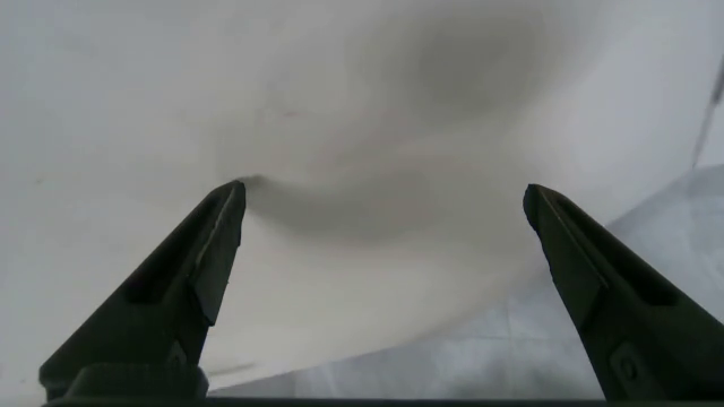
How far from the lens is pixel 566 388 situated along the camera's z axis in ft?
2.023
